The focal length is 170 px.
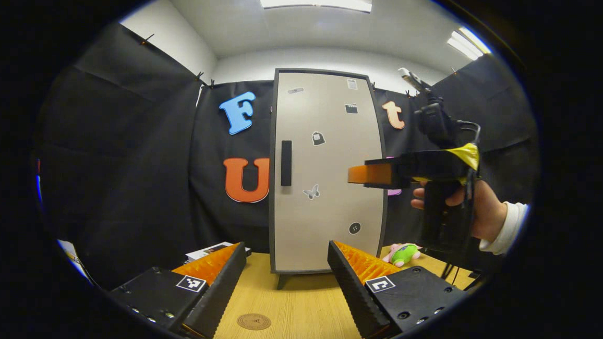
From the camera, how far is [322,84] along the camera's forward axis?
0.543 meters

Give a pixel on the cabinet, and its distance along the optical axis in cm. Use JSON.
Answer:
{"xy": [325, 171], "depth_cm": 49.5}

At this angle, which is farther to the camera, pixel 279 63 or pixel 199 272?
pixel 279 63

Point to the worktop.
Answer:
(299,310)

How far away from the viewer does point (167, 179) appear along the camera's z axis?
2.247 feet

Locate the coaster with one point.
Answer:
[254, 322]

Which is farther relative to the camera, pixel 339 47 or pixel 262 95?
pixel 339 47

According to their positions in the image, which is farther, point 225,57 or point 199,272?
point 225,57

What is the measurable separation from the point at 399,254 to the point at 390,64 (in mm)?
1983

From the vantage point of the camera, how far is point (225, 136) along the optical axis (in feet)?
3.112

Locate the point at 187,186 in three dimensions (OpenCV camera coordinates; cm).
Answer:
(-67.6, 11.4, 81.7)

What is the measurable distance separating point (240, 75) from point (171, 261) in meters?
1.920

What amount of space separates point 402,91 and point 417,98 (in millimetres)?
161

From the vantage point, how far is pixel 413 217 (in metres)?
0.944

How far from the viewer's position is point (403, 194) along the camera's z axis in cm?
97.4

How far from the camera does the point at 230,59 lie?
1461 mm

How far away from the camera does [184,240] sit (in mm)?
727

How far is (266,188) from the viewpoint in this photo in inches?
35.03

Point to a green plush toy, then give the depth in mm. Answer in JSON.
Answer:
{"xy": [401, 253], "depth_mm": 494}

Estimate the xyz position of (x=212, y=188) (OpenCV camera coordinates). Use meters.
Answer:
(-0.516, 0.123, 0.868)

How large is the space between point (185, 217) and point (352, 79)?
3.847 feet
